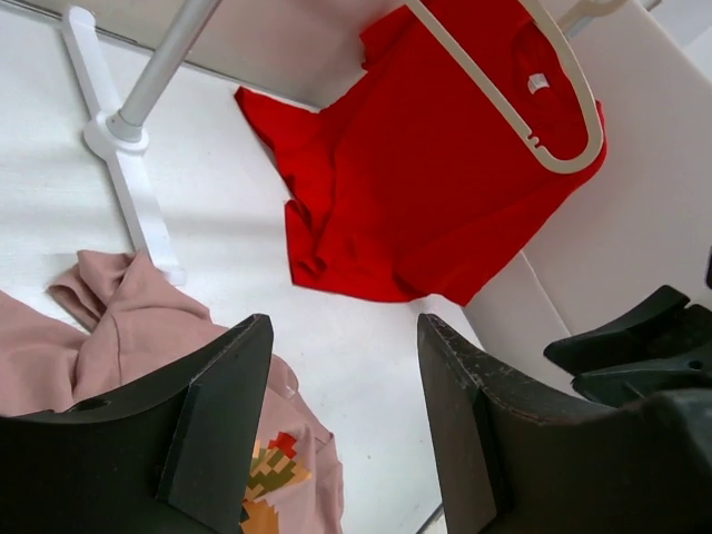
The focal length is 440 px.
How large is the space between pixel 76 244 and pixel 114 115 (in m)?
0.148

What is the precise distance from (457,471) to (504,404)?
27mm

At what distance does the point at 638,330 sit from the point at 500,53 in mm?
500

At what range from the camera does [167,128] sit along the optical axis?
546mm

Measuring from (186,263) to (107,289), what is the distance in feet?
0.341

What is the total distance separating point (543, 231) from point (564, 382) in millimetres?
286

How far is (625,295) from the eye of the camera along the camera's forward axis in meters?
0.747

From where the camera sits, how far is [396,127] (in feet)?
2.516

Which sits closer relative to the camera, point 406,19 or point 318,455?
point 318,455

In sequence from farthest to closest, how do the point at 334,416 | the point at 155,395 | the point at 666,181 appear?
the point at 666,181 → the point at 334,416 → the point at 155,395

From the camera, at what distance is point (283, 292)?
543 mm

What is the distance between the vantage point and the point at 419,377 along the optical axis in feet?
2.138

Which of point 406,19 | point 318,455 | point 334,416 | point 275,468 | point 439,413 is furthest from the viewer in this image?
point 406,19

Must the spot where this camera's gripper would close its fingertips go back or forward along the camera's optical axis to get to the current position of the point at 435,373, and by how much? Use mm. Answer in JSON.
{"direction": "back", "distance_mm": 38}

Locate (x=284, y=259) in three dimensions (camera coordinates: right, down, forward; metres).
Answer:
(-0.099, -0.018, 0.575)

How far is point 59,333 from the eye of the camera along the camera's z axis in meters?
0.329

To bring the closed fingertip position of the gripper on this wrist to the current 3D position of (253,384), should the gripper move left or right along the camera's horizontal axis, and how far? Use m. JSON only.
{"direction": "left", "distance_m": 0.023}

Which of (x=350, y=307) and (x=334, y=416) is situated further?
(x=350, y=307)

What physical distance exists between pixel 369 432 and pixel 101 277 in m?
0.339

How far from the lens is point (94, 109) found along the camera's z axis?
0.465 m

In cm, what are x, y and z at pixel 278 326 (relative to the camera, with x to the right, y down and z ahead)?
(-9.4, 6.2, 50.8)

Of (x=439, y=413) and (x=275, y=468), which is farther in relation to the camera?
(x=275, y=468)

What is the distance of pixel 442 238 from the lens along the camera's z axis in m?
0.700

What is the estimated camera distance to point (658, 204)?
708mm

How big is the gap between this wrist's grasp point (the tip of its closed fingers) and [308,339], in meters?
0.392

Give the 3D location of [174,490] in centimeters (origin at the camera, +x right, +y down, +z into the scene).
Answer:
(-3.1, 3.6, 7.1)

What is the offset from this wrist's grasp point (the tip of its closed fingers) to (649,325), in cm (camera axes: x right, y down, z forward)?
(22.8, 2.4, 18.0)
